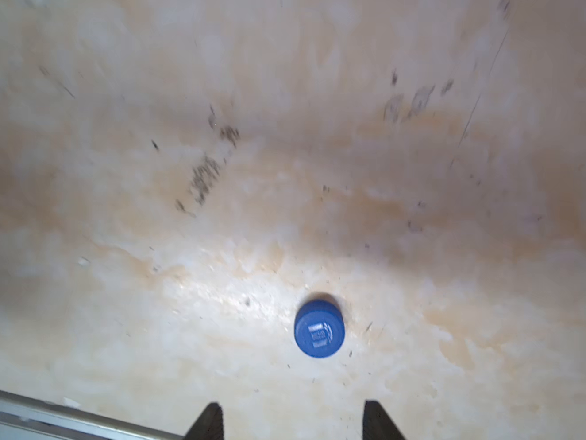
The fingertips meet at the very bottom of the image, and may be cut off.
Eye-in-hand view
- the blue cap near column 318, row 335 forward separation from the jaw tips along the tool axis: 8 centimetres.
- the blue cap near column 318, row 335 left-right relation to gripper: Right.
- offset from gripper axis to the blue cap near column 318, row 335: Right by 1 centimetre, down by 3 centimetres.
